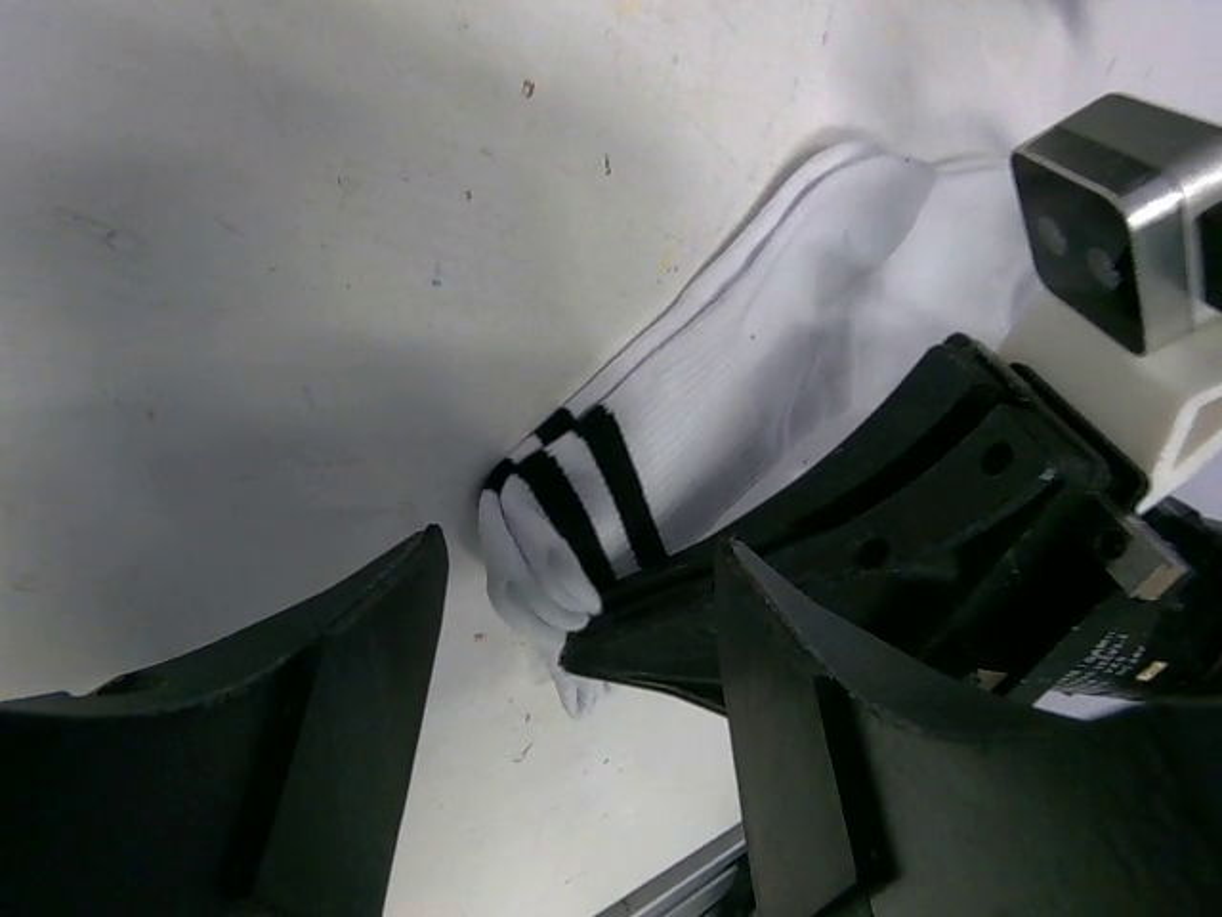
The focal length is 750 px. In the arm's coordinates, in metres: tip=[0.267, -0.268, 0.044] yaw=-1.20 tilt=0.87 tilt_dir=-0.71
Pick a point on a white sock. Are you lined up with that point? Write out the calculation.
White sock: pixel (766, 352)
Spot straight below the gripper: (477, 490)
Error right in the image ≈ 0.106 m
Error up in the image ≈ 0.006 m
Image right, in the arm's axes = (cos(yaw), sin(yaw)) = (cos(-1.20), sin(-1.20)) = (0.362, -0.932)
Image up, in the arm's axes = (-sin(yaw), cos(yaw)) = (0.932, 0.362)
Move = error right × image right + error up × image up = 0.106 × (0.362, -0.932) + 0.006 × (0.932, 0.362) = (0.044, -0.097) m
Goal = tip + move = (0.267, -0.268) + (0.044, -0.097) = (0.311, -0.365) m
Distance to move = √(0.044² + (-0.097)²) = 0.107 m
Lined up (within 0.02 m)? 0.107 ≥ 0.02, so no
